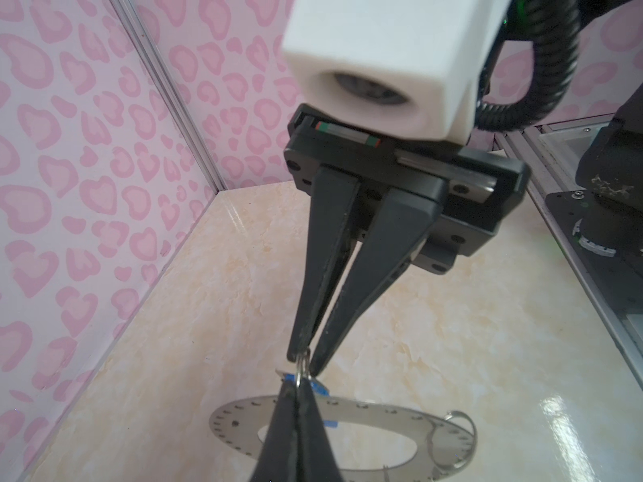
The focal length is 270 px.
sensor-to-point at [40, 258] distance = 392 millimetres
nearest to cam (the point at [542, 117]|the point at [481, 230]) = the point at [542, 117]
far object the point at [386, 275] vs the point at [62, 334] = the point at [62, 334]
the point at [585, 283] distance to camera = 365 millimetres
